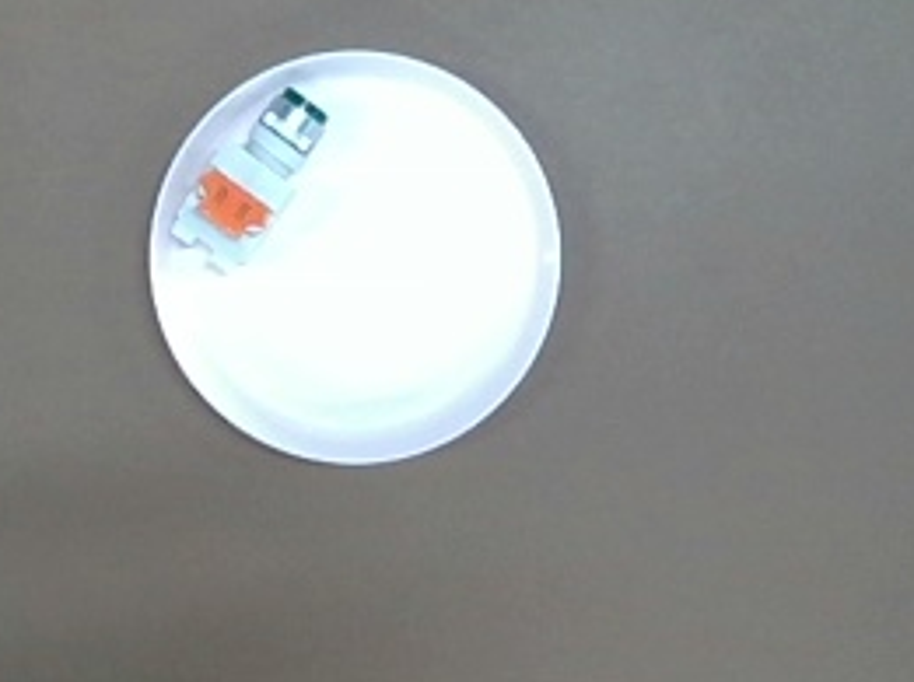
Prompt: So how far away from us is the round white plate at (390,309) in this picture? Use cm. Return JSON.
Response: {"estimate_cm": 62.7}

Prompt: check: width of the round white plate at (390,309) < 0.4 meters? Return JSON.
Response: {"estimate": true}

